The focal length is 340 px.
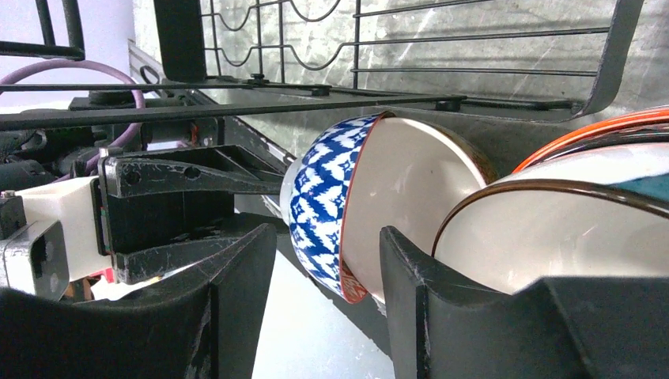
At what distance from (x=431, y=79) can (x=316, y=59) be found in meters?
0.118

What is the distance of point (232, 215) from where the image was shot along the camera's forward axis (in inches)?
10.79

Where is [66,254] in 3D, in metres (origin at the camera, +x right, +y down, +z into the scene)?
(-0.150, 0.036, 0.194)

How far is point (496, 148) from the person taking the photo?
20.6 centimetres

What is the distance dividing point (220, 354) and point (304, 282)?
306mm

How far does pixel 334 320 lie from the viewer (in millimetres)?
358

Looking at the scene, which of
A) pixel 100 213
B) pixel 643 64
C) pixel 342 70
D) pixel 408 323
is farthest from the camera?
pixel 342 70

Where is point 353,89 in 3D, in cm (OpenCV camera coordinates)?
(1.5, -7.5, 25.7)

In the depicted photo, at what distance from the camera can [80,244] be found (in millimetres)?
200

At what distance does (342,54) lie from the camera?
0.919 ft

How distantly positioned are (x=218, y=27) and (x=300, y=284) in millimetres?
313

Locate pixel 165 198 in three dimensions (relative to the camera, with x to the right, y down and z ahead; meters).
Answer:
(-0.111, 0.006, 0.227)

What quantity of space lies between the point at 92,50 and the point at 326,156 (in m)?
0.683

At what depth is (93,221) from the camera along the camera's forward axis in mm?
204

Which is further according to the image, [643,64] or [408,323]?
[643,64]

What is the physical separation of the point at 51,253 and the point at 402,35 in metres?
0.246

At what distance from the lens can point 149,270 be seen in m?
0.214

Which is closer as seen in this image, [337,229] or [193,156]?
[337,229]

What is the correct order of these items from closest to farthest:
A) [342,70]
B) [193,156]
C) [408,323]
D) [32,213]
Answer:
[408,323], [32,213], [193,156], [342,70]

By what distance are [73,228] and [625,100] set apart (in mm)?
294

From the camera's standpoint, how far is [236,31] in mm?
376

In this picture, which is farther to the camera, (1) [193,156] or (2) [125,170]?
(1) [193,156]

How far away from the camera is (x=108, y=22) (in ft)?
2.078
